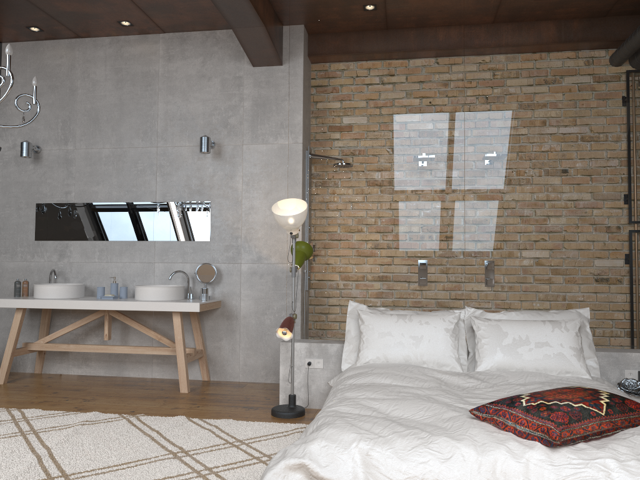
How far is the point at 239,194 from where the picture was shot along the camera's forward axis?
207 inches

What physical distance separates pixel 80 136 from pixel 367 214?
3.11 m

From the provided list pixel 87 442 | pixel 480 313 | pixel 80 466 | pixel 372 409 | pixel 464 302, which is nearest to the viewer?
pixel 372 409

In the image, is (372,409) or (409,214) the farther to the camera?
(409,214)

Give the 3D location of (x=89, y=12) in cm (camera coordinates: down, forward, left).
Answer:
(-206, 502, 209)

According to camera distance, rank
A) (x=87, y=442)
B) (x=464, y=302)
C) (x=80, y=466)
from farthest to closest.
1. (x=464, y=302)
2. (x=87, y=442)
3. (x=80, y=466)

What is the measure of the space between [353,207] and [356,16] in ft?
5.12

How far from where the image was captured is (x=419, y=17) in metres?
4.44

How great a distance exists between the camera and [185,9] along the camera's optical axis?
4.94 m

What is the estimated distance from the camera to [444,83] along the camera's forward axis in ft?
14.4

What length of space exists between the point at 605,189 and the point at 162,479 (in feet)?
11.8

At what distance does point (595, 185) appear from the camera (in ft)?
13.7

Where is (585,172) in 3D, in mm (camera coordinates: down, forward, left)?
(-512, 4185, -2003)

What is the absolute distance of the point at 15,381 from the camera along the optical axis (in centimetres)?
509

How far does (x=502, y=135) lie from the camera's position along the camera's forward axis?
429 centimetres

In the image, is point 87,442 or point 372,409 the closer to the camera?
point 372,409

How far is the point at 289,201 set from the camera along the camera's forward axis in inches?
162

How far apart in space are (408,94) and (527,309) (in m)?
1.91

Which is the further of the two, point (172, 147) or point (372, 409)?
point (172, 147)

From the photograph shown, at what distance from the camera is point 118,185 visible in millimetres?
5458

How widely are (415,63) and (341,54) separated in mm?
603

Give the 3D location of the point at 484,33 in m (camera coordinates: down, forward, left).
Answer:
(-1.62, 4.35, -1.29)

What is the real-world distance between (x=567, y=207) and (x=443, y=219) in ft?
3.04
